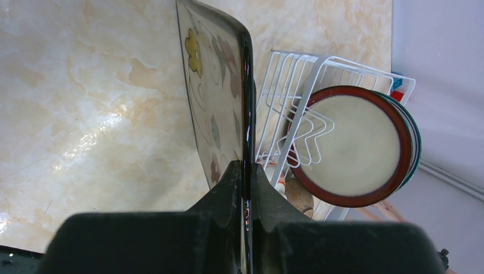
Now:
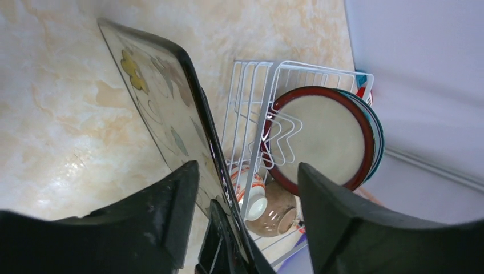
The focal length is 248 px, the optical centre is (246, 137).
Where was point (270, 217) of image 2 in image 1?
hidden
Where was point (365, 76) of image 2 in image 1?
[401, 80]
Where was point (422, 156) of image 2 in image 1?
[448, 170]
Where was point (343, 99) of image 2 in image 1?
[382, 102]
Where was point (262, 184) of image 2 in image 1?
[283, 181]
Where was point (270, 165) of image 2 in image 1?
[295, 163]
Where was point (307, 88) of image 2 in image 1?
[344, 87]
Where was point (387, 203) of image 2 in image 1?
[404, 214]
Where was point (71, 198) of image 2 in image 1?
[94, 176]
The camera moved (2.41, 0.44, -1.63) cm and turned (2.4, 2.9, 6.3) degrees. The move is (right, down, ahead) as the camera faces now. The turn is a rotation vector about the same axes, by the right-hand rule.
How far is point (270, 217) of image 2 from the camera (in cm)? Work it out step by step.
Same point in image 1: hidden, so can't triangulate
Depth ≈ 49.9 cm
